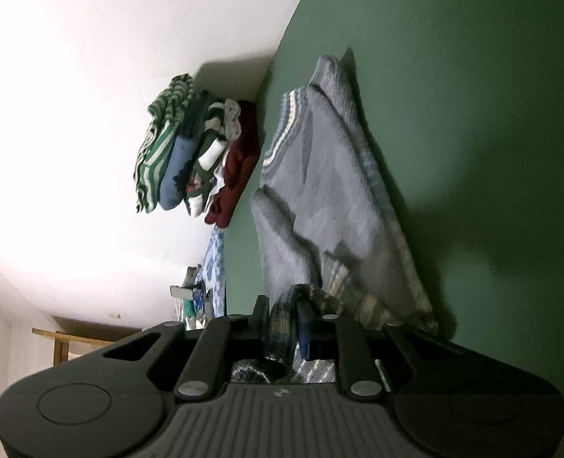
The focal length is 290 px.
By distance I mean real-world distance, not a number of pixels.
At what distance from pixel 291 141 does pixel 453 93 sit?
22.8 centimetres

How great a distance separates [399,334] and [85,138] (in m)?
0.824

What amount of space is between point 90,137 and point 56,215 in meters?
0.425

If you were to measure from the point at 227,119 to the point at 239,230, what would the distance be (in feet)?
0.729

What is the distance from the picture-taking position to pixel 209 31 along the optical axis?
475 millimetres

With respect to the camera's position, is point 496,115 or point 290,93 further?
point 290,93

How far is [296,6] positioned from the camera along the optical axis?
0.450 metres

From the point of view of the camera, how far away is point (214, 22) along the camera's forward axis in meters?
0.461

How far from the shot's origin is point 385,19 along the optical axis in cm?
21.3

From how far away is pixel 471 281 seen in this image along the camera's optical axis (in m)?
0.131

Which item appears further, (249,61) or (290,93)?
(249,61)

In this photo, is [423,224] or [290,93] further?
[290,93]

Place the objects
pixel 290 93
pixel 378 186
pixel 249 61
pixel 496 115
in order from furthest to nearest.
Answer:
pixel 249 61, pixel 290 93, pixel 378 186, pixel 496 115

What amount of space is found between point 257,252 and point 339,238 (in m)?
0.249

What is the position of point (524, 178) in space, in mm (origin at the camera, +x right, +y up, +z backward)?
(119, 25, -106)

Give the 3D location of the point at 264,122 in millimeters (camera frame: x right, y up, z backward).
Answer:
(-33, 201, -531)

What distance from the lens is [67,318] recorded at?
5.803 feet

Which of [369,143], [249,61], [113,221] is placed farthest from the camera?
[113,221]

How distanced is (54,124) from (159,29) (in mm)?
388

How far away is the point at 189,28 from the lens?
463mm

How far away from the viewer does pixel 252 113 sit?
1.949ft

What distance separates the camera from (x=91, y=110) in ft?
1.847

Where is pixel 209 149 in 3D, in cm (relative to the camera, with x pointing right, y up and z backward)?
(-13.0, 14.4, -50.4)
